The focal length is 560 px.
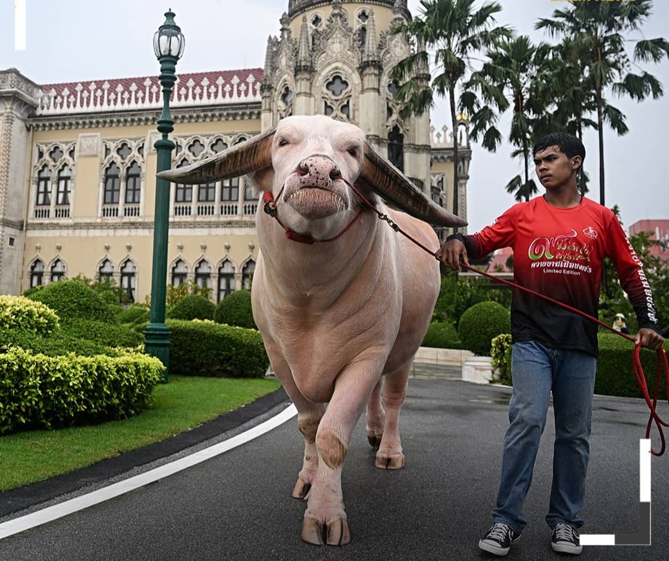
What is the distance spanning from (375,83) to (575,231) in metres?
28.4

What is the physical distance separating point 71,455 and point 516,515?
11.5ft

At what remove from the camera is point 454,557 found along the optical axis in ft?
8.91

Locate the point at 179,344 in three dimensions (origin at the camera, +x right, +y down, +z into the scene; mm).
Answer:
(-3060, 1264, 11023)

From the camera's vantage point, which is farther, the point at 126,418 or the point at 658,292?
the point at 658,292

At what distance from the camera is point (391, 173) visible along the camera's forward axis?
304 centimetres

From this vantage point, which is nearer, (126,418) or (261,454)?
(261,454)

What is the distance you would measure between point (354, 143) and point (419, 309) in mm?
1676

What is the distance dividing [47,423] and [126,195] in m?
32.4

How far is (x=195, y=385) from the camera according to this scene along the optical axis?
9328mm

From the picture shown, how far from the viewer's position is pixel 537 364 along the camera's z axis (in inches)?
115

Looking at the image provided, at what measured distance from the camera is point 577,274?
2.98 metres

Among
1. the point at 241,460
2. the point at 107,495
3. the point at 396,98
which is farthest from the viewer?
the point at 396,98

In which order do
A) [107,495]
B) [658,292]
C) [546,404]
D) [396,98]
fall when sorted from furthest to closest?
[396,98], [658,292], [107,495], [546,404]

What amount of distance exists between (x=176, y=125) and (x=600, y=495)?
35.2 metres

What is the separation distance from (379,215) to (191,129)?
3408 cm

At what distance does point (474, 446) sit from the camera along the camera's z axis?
552 centimetres

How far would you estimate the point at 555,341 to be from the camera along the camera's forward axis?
292 centimetres

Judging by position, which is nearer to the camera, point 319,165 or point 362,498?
point 319,165

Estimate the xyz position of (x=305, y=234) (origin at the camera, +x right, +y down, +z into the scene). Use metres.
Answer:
(-0.14, -0.22, 2.65)

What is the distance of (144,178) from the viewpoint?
115ft

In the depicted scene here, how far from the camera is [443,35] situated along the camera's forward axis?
24406 millimetres

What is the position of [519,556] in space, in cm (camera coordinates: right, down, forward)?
(91, 136, 276)
